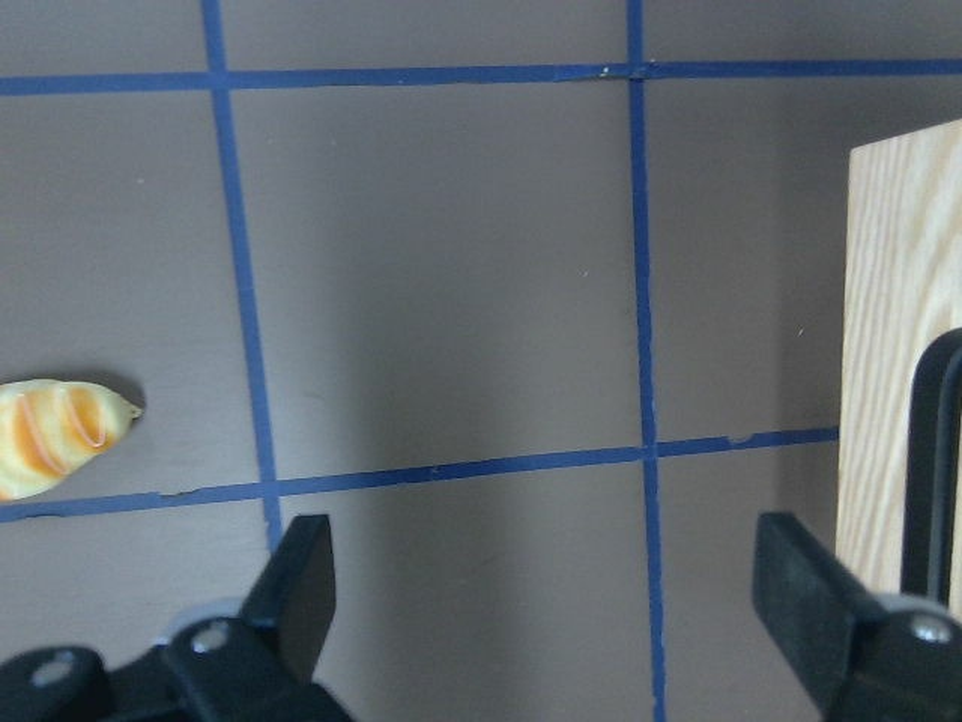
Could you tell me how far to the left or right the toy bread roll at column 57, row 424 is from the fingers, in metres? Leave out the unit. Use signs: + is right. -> -0.249
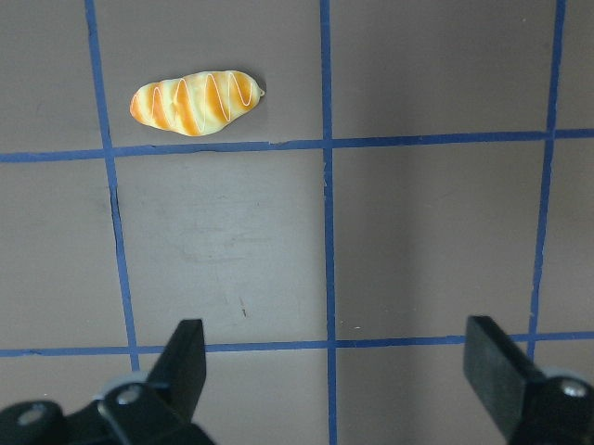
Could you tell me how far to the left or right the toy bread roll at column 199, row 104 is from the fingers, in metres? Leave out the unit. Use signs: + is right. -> -0.123
